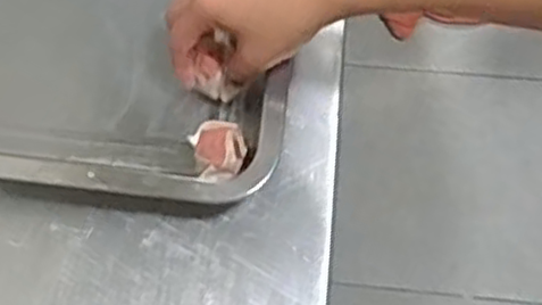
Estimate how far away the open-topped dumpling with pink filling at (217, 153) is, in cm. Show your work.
Edges: (191, 148), (248, 148)
Physical span ≈ 3.8 cm
Span in the image = 248 − 191 = 57 px
Focal length ≈ 810 px
Depth = focal length × physical span ÷ span in the image = 810 × 3.8 ÷ 57 = 54.0 cm
